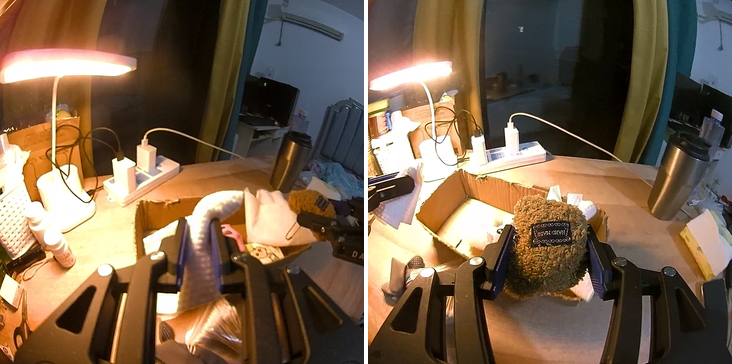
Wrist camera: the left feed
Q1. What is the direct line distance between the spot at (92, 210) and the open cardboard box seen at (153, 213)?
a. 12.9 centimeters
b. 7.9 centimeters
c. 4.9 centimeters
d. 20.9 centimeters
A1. a

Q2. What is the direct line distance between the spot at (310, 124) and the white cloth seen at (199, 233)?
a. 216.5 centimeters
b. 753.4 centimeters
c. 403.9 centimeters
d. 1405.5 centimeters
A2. a

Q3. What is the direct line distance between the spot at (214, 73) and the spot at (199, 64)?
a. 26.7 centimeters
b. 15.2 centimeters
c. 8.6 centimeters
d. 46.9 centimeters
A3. b

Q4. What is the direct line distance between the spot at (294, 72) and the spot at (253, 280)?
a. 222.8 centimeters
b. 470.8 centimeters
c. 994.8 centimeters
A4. a

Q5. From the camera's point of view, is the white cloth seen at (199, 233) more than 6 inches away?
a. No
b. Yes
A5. a

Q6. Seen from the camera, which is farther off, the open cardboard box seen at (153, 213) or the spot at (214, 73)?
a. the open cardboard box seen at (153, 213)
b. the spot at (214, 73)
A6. b

